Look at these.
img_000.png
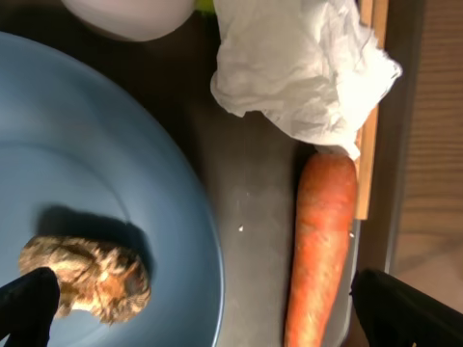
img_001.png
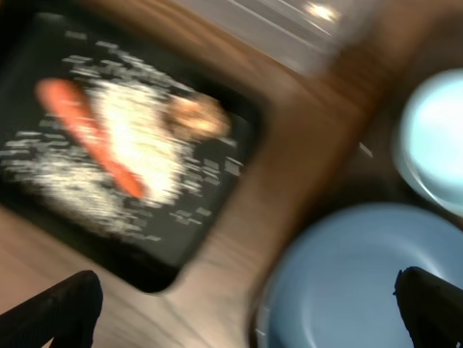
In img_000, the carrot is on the right.
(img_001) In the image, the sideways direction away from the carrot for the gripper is right.
